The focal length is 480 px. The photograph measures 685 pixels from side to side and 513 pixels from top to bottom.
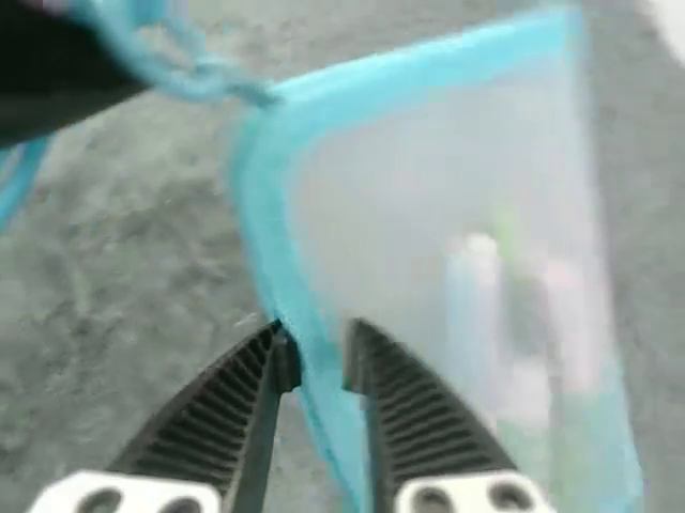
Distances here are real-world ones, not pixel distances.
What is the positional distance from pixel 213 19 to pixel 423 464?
0.234m

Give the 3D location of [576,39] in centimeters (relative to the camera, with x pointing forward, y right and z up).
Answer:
(31.6, 14.6, 14.2)

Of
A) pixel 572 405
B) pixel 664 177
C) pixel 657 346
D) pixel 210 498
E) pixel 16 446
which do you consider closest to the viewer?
pixel 210 498

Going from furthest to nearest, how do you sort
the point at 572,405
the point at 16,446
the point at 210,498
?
the point at 572,405 → the point at 16,446 → the point at 210,498

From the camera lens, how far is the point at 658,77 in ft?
1.079

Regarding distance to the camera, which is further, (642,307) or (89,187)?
(642,307)

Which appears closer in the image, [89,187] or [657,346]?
[89,187]

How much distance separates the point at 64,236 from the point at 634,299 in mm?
283

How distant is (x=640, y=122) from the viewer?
0.312m

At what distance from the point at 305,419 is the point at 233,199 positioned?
100 millimetres

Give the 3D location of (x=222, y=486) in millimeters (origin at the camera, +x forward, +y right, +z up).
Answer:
(78, -21, -37)

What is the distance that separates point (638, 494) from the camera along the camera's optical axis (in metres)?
0.234

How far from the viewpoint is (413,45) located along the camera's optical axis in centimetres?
27.4

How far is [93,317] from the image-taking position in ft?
0.620

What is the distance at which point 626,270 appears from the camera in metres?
0.273

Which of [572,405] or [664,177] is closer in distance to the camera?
[572,405]

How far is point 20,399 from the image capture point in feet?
0.574

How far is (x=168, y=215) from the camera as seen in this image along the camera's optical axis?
0.208 metres

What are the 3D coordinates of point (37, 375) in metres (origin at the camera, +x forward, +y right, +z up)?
(0.178, -0.116, -0.044)

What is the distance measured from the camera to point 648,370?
258 millimetres

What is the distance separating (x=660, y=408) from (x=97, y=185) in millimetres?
294

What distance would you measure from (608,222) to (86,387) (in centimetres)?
27.5

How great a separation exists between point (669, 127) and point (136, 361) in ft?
1.128
